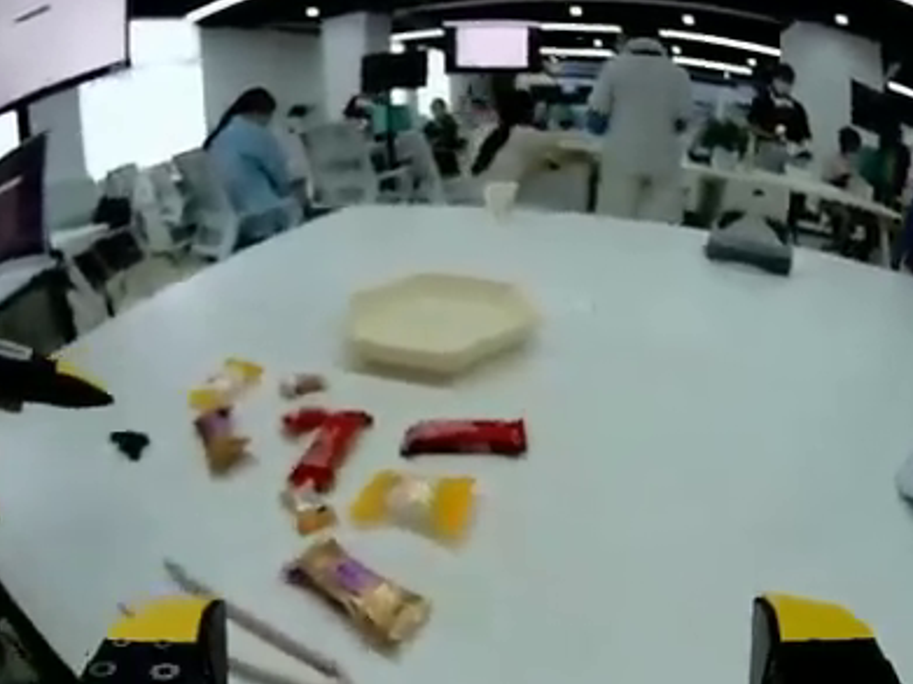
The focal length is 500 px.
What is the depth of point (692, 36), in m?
4.765
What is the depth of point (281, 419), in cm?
40.3
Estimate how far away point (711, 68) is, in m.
4.957
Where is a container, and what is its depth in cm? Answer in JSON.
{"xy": [440, 323], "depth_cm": 55.2}
